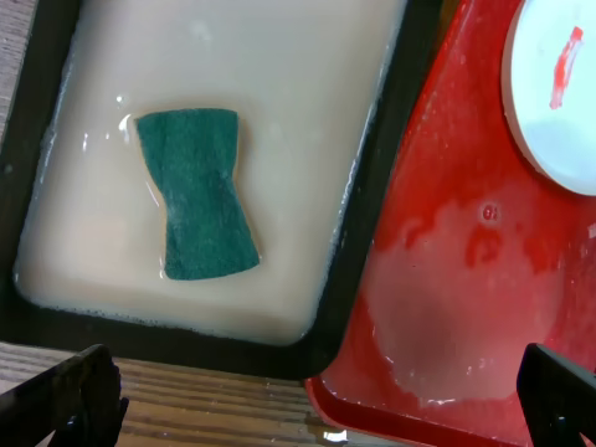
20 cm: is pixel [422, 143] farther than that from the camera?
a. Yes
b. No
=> a
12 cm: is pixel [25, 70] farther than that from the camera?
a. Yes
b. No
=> a
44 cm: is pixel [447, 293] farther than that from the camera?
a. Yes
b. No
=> b
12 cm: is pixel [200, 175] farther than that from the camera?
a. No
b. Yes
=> b
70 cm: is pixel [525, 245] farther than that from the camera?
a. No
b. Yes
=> a
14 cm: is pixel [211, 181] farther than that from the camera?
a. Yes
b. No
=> a
